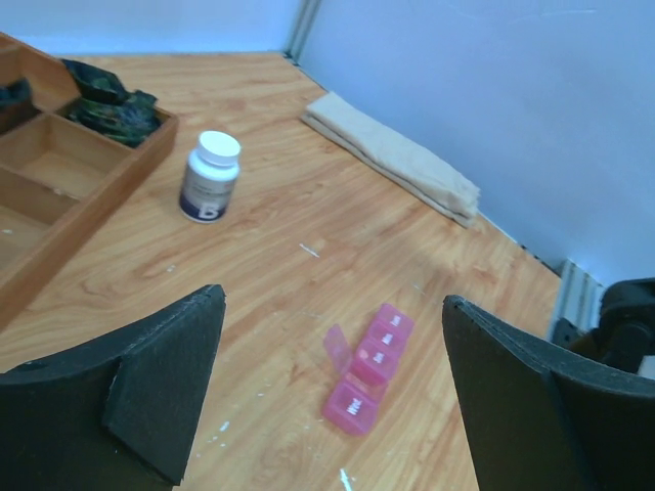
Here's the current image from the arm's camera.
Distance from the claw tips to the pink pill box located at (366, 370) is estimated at 0.236m.
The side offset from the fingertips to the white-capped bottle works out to 0.119m to the left.
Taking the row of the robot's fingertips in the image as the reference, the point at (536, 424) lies below it.
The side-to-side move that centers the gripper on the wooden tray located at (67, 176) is 0.262m to the left.
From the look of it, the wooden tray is 0.381m from the camera.
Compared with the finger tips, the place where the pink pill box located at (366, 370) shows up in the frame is lower.
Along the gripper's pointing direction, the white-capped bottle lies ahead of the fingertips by 0.219m.
